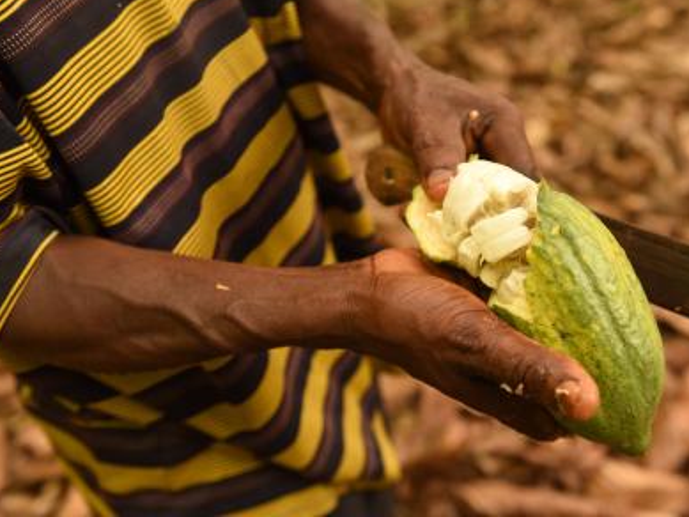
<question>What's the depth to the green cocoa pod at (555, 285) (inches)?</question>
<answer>29 in</answer>
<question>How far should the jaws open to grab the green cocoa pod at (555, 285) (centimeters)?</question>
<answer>7 cm</answer>
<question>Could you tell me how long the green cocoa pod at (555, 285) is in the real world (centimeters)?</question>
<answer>16 cm</answer>
